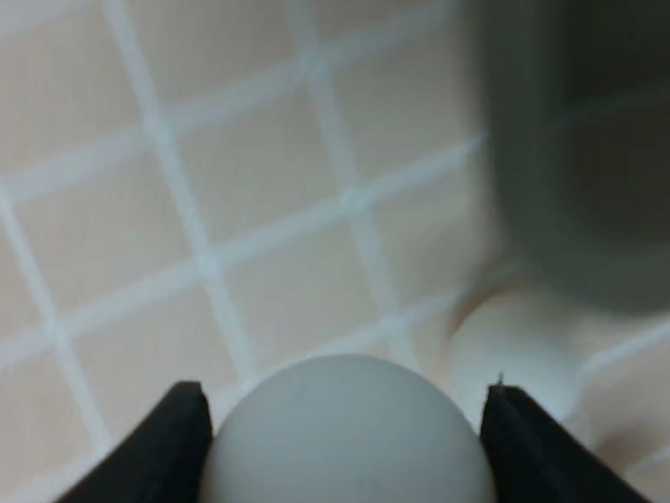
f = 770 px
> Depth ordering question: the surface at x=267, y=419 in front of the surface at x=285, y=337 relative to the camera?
yes
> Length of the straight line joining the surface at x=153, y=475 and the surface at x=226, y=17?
14.7 cm
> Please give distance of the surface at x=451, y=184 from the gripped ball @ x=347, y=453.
14.9 cm
